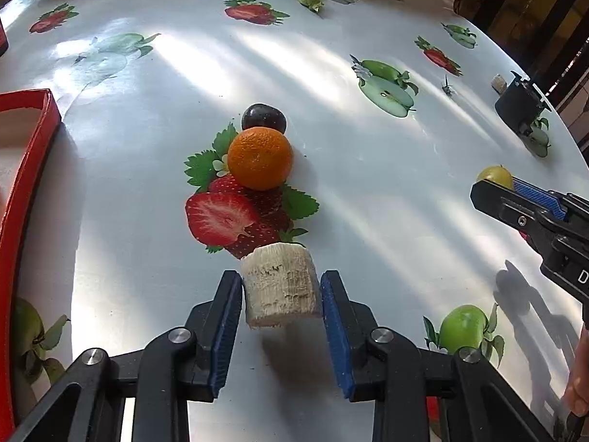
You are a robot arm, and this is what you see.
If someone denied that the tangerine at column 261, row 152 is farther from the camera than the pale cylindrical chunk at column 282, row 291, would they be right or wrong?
wrong
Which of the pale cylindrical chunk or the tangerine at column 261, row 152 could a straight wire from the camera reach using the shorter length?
the pale cylindrical chunk
